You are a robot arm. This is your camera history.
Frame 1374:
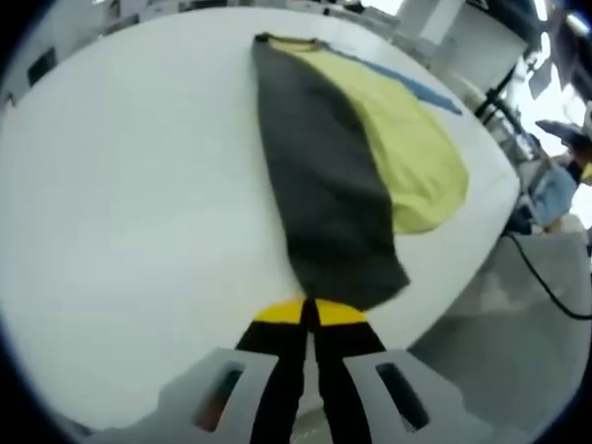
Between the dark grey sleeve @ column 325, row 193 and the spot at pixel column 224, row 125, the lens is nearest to the dark grey sleeve @ column 325, row 193.
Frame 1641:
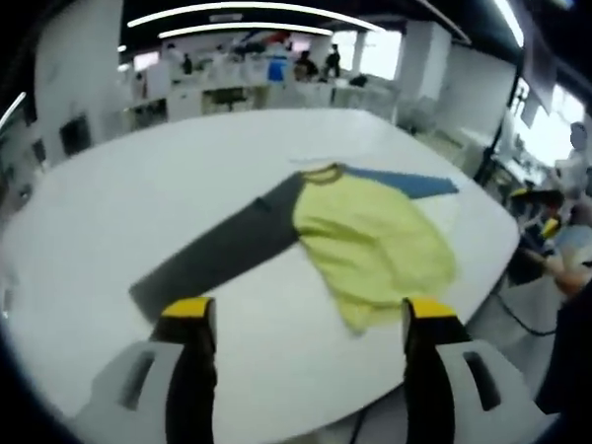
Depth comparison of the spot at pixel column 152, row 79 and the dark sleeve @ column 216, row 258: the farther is the spot at pixel column 152, row 79.
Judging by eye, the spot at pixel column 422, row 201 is 51.0 cm from the camera.
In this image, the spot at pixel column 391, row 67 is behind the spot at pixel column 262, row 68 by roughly 183.3 cm.
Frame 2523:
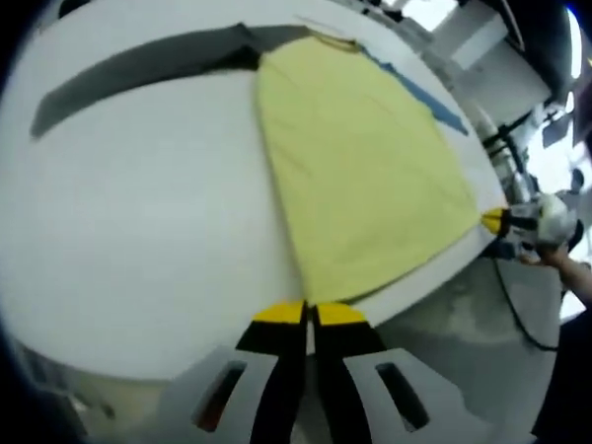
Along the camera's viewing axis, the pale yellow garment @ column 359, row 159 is 19.2 cm out.
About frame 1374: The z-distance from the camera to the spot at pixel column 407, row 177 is 19.3 cm.
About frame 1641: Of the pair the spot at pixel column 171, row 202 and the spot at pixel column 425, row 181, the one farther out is the spot at pixel column 425, row 181.
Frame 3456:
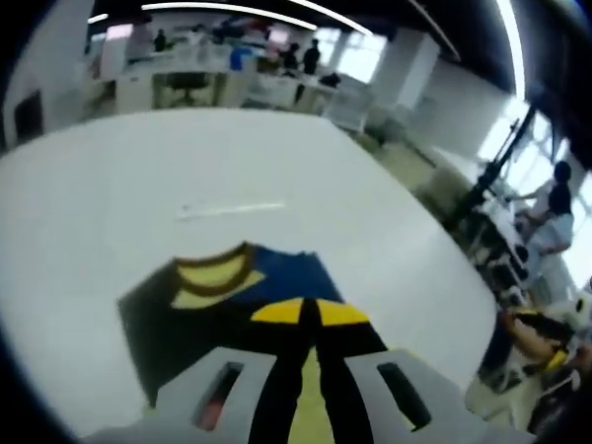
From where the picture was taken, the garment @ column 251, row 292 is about 29.2 cm away.
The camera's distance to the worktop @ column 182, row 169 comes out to 43.6 cm.
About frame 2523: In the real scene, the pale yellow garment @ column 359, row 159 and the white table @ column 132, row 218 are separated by 20.0 cm, point to point.
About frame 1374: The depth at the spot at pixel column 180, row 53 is 24.3 cm.
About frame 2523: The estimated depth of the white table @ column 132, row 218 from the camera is 10.9 cm.
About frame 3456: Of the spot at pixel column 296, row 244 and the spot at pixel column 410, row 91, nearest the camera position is the spot at pixel column 296, row 244.
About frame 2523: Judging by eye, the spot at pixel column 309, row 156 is 17.1 cm from the camera.
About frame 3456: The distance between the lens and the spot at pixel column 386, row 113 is 275.7 cm.
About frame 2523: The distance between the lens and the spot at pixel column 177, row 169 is 13.0 cm.
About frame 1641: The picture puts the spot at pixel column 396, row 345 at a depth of 24.4 cm.
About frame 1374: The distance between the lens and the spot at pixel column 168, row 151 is 15.6 cm.
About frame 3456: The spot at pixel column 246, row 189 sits 45.1 cm from the camera.
